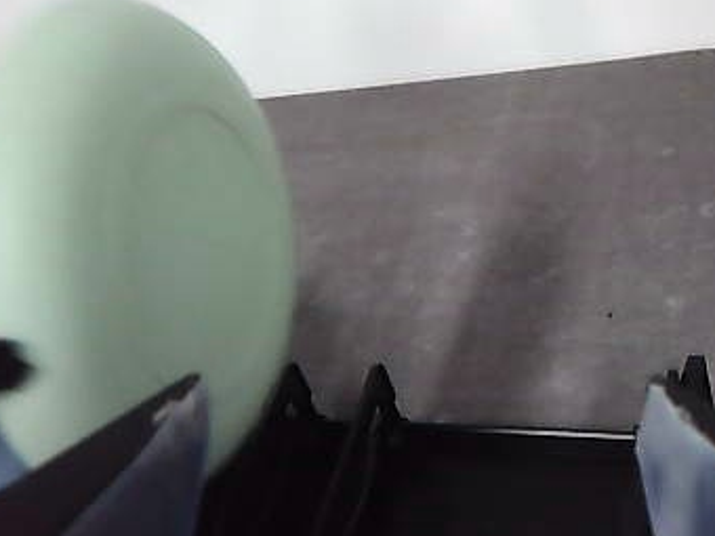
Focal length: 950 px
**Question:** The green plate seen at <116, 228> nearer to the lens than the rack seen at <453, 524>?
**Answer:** yes

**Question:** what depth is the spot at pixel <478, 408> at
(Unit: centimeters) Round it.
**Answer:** 57 cm

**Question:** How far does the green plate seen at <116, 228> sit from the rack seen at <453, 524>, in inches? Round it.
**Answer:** 10 in

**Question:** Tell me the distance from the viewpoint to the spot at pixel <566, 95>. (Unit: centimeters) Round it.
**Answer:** 77 cm

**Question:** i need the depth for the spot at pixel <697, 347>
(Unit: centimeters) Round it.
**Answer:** 55 cm

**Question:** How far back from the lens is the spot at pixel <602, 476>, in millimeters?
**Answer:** 504 mm

